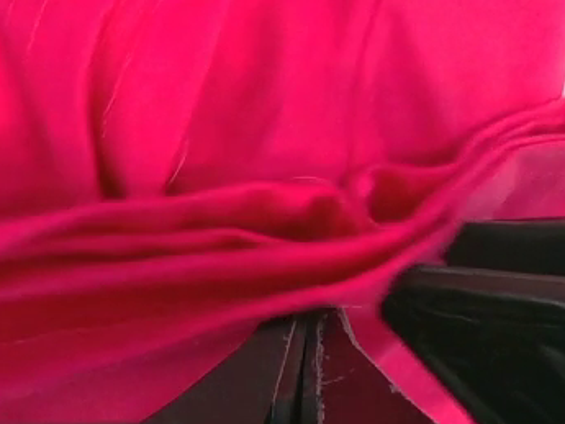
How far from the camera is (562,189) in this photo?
0.190 metres

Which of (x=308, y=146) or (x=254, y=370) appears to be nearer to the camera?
(x=254, y=370)

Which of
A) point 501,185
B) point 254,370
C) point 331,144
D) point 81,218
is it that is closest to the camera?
point 254,370

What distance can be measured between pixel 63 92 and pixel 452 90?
0.093m

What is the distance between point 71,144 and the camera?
0.414 ft

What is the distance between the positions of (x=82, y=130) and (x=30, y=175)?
0.044 feet

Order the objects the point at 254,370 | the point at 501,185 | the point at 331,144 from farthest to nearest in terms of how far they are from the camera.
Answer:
1. the point at 501,185
2. the point at 331,144
3. the point at 254,370

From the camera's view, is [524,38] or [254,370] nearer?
[254,370]

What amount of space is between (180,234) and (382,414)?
0.229 feet

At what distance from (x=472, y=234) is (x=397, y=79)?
0.042 metres

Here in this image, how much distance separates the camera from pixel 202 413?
0.080 m

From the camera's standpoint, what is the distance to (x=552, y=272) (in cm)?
13.6

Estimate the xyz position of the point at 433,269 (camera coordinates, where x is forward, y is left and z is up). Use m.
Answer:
(0.131, -0.031, -0.012)

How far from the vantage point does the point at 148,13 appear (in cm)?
12.8

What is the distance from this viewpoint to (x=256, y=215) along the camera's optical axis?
14.3 cm

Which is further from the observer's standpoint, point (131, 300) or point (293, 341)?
point (131, 300)

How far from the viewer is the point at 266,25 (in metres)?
0.140

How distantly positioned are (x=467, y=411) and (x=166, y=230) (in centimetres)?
7.2

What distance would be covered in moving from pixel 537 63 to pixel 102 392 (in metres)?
0.141

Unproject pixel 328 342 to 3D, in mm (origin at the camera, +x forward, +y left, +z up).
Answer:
(107, -8, -22)

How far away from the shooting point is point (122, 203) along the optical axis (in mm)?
129

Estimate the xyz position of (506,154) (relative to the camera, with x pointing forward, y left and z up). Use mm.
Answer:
(168, -61, 16)

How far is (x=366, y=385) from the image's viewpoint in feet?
0.291
